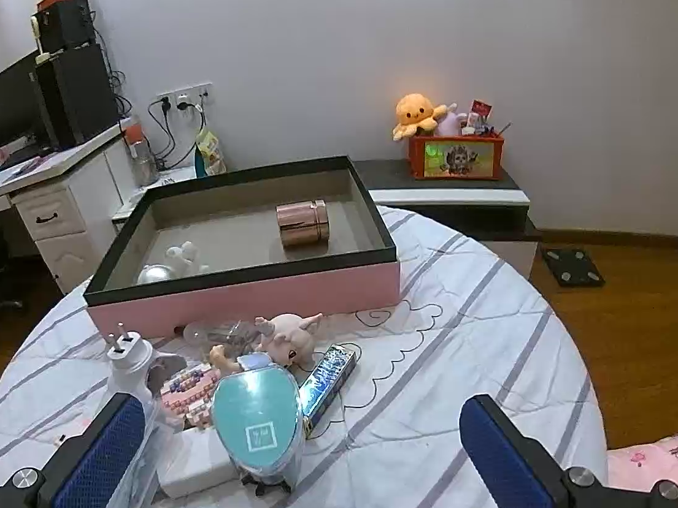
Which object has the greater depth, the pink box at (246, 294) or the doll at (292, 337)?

the pink box

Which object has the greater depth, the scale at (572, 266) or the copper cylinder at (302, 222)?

the scale

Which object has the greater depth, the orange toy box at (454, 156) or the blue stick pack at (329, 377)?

the orange toy box

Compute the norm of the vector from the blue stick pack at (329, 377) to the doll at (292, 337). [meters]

0.038 m

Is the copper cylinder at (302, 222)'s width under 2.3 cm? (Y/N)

N

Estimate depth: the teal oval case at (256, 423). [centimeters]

20.1 cm

